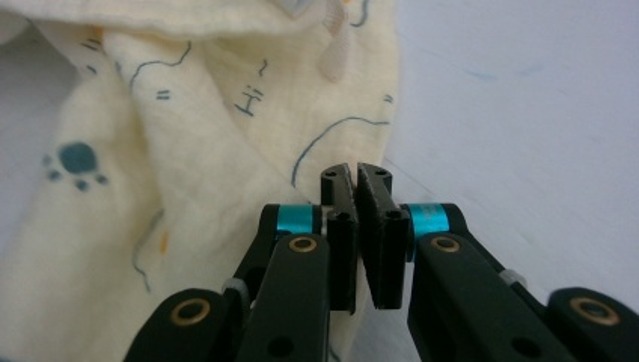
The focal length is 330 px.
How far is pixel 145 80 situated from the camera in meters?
0.120

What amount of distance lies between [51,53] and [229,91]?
0.245 ft

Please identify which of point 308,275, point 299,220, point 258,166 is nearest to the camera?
point 308,275

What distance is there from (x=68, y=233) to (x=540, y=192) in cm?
16.3

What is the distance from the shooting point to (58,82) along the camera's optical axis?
125 mm

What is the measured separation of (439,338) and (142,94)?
120 mm

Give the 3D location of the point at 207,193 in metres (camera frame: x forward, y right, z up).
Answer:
(0.106, -0.036, -0.004)

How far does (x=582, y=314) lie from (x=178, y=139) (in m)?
0.115

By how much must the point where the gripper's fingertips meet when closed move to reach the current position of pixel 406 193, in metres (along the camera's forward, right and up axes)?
(0.006, 0.023, 0.002)

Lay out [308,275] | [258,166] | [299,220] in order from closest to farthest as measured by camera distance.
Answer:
[308,275]
[299,220]
[258,166]

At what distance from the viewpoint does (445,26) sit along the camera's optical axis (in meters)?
0.159

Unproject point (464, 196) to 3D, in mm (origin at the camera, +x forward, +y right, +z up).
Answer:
(119, 53, -6)

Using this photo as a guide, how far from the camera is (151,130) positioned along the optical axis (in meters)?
0.114

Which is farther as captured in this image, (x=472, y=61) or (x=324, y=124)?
(x=472, y=61)

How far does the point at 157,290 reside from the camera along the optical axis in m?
0.097

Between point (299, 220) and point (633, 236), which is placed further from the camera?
point (633, 236)

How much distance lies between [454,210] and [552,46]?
0.421 feet

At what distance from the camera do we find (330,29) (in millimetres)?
141

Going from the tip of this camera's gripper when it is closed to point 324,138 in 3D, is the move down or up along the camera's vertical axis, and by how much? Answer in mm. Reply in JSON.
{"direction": "up", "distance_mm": 23}

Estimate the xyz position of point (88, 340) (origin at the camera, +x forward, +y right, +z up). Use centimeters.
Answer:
(9.4, -6.7, -4.6)

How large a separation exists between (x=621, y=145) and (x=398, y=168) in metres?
0.093

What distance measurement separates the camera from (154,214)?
0.377 ft

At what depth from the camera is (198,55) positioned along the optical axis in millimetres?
136

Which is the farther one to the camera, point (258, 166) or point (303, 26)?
point (303, 26)

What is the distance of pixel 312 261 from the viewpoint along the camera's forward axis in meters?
0.064

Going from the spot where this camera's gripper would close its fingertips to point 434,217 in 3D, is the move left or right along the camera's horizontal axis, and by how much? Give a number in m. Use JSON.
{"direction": "right", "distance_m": 0.020}

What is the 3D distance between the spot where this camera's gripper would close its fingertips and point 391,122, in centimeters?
3.6
